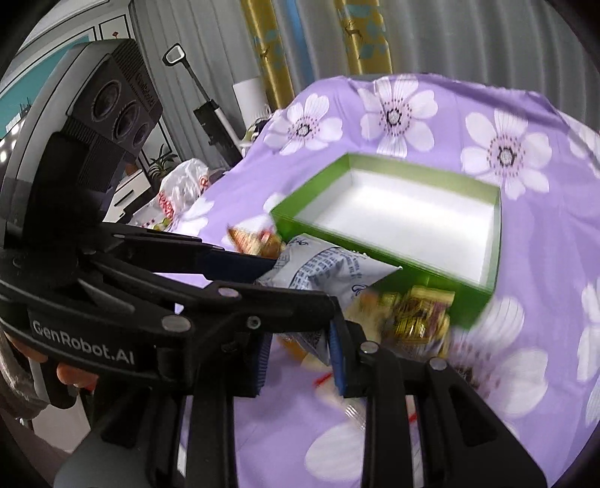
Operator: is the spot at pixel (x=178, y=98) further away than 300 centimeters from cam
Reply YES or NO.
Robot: NO
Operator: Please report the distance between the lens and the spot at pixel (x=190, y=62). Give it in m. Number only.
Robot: 1.178
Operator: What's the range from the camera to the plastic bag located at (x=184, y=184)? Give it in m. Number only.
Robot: 0.808
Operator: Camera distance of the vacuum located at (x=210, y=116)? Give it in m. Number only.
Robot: 1.173
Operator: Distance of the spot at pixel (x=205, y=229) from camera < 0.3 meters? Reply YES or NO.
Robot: NO
